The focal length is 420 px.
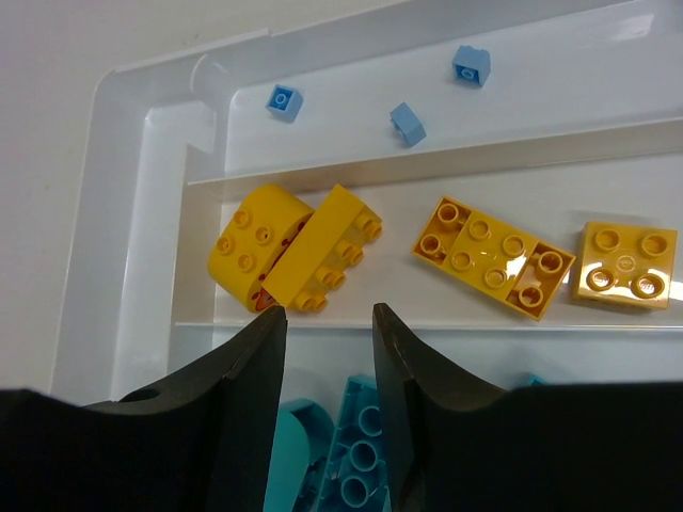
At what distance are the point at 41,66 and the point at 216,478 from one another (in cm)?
45.5

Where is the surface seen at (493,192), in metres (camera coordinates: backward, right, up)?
(-0.208, 0.074, 0.033)

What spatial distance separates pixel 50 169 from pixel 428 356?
1.247ft

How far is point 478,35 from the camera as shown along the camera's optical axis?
0.225 metres

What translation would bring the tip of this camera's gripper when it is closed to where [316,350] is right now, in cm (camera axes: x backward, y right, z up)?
(-7.9, -0.9, -3.0)

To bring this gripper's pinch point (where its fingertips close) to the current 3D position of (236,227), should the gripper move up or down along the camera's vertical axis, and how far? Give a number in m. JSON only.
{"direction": "up", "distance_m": 0.035}

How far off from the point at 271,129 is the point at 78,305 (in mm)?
163

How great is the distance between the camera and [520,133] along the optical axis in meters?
0.209

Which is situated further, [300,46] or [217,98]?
[217,98]

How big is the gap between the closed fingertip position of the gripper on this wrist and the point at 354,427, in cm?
7.5

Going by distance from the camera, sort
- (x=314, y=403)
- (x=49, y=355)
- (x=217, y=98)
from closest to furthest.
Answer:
(x=314, y=403) → (x=217, y=98) → (x=49, y=355)

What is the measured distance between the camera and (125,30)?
34.4 centimetres

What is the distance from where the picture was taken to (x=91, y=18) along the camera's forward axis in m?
0.365

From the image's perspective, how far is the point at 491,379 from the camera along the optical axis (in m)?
0.194

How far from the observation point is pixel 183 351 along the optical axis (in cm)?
22.9

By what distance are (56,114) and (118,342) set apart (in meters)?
0.219

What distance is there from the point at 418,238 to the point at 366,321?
0.053m

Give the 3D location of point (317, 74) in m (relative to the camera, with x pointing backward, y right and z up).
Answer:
(-0.259, -0.016, 0.114)

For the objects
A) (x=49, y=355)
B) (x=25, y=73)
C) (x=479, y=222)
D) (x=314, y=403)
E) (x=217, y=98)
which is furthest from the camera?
(x=25, y=73)

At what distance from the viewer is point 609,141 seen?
17.6 cm

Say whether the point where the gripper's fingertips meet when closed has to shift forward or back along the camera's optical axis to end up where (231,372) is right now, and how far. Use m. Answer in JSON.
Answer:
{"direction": "back", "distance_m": 0.063}

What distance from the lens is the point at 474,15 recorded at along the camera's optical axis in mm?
213

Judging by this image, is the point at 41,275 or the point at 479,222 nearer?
the point at 479,222

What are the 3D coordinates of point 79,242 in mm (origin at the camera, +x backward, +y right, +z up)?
(-261, -165, 10)

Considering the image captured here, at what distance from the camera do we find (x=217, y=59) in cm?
25.0

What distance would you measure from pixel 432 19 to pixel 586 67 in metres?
0.080

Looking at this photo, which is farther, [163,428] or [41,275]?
[41,275]
